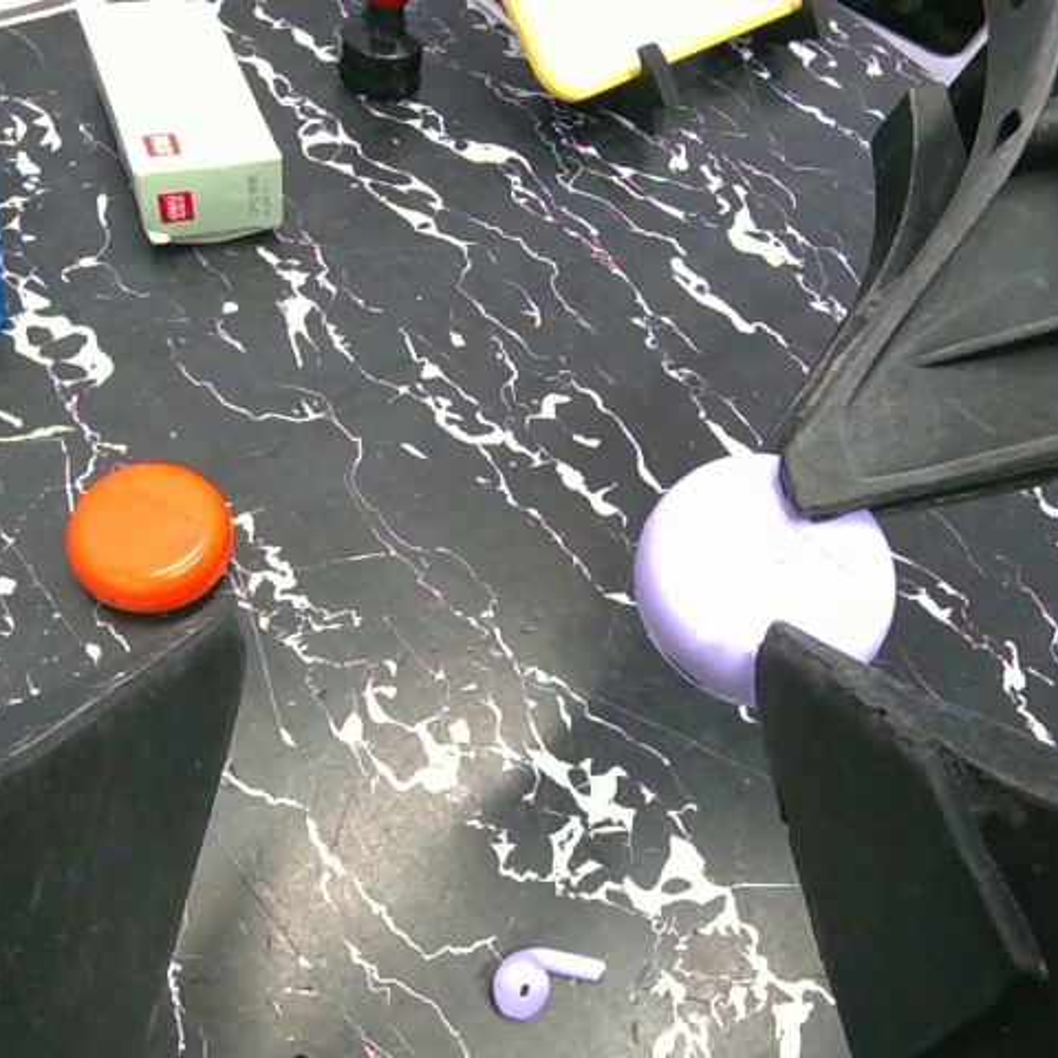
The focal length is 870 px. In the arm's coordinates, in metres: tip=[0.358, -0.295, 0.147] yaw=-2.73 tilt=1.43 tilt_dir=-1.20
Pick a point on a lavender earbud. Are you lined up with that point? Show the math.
Lavender earbud: pixel (523, 979)
Where the gripper would land if it went straight down: (402, 821)
Gap right in the picture ≈ 0.035 m
Gap up in the picture ≈ -0.043 m
Picture right, in the arm's axes = (cos(yaw), sin(yaw)) = (cos(-2.73), sin(-2.73)) = (-0.916, -0.400)
Picture up, in the arm's axes = (-sin(yaw), cos(yaw)) = (0.400, -0.916)
Move = gap right × picture right + gap up × picture up = 0.035 × (-0.916, -0.400) + (-0.043) × (0.400, -0.916) = (-0.049, 0.025) m
Goal = tip + move = (0.358, -0.295) + (-0.049, 0.025) = (0.309, -0.270) m
Distance to move = √((-0.049)² + 0.025²) = 0.055 m
Lined up (within 0.02 m)? 0.055 ≥ 0.02, so no
